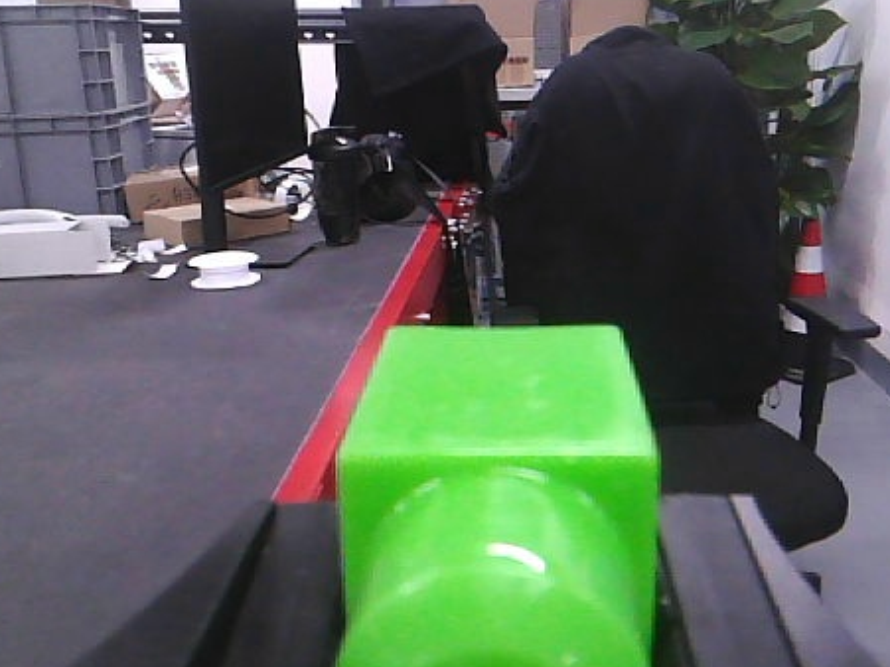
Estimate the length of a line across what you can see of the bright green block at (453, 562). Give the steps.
Physical size ≈ 2.9 cm
Opposite edges: (341, 560), (657, 568)
Size in pixels = √((657 - 341)² + (568 - 560)²) = 316 px
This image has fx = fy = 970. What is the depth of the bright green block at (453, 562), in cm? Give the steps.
Distance = focal length · physical size / size in pixels = 970 · 2.9 / 316 = 8.9 cm
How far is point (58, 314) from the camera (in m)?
1.437
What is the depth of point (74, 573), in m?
0.714
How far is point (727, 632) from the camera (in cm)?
8.5
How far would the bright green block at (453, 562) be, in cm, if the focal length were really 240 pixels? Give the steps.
Distance = focal length · physical size / size in pixels = 240 · 2.9 / 316 = 2.2 cm
